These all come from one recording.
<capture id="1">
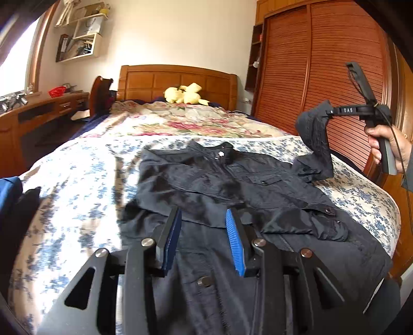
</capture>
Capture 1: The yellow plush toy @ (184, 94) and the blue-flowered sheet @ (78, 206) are 158 cm apart.
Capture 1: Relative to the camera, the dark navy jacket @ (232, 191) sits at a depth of 36 cm.
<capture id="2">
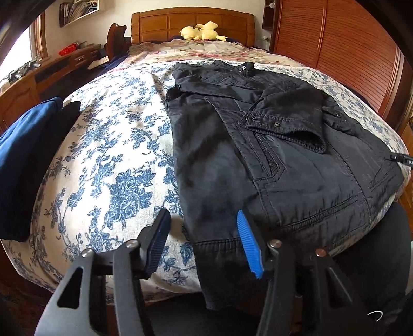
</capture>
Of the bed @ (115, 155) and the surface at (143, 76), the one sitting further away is the surface at (143, 76).
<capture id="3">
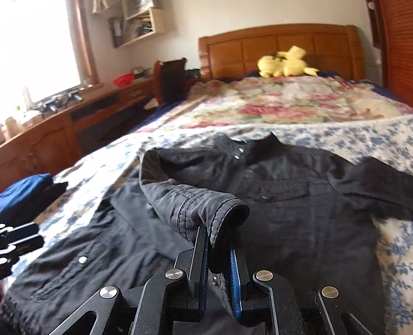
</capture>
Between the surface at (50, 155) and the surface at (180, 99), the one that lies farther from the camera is the surface at (180, 99).
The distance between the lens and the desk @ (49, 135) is 104 cm.
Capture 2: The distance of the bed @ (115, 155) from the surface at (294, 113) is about 31 cm.
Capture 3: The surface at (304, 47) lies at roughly 144 cm from the camera.
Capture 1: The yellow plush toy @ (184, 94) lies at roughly 155 cm from the camera.
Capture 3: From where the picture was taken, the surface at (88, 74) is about 170 cm away.
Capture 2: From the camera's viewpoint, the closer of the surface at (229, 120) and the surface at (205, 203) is the surface at (205, 203).
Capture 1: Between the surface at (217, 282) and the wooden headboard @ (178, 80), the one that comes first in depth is the surface at (217, 282).
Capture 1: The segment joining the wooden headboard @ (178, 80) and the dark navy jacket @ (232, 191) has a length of 171 cm.
